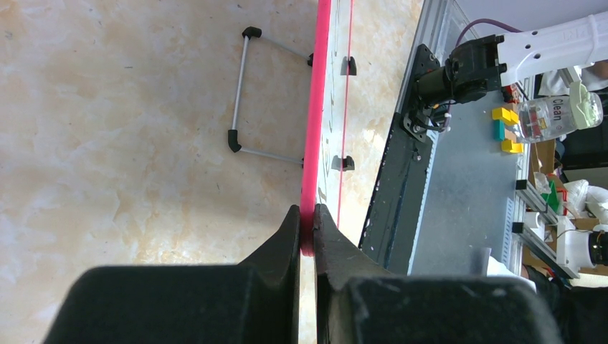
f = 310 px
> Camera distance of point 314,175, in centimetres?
13.3 centimetres
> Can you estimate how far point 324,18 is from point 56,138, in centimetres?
24.9 centimetres
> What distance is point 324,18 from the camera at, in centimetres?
14.8 centimetres
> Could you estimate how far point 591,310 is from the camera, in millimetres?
878 millimetres
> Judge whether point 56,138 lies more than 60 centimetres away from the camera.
no
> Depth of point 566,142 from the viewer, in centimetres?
387.8 centimetres
